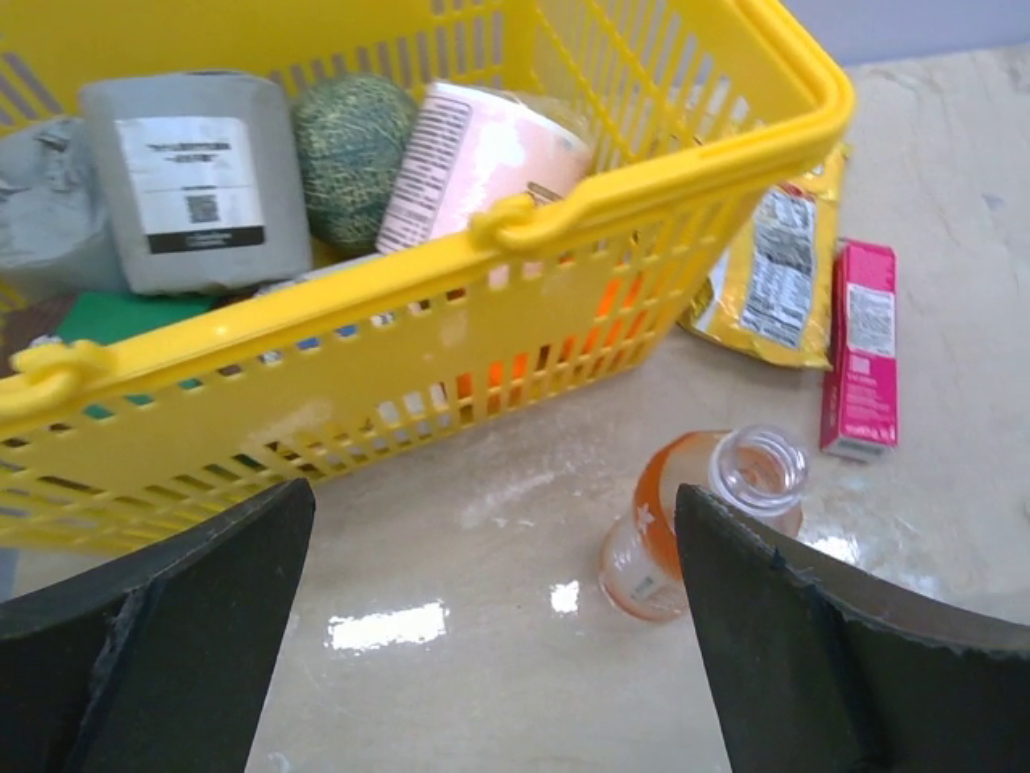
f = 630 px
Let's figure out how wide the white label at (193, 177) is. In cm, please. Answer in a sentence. The width across the white label at (193, 177) works out to 6.0 cm.
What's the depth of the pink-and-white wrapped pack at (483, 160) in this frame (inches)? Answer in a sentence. The depth of the pink-and-white wrapped pack at (483, 160) is 13.6 in.
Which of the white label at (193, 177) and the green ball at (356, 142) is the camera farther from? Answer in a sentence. Seen from the camera, of the white label at (193, 177) and the green ball at (356, 142) the further one is the green ball.
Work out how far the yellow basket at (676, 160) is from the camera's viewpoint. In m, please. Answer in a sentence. The depth of the yellow basket at (676, 160) is 0.221 m.
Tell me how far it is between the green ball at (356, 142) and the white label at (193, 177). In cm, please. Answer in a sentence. distance from the green ball at (356, 142) to the white label at (193, 177) is roughly 10.4 cm
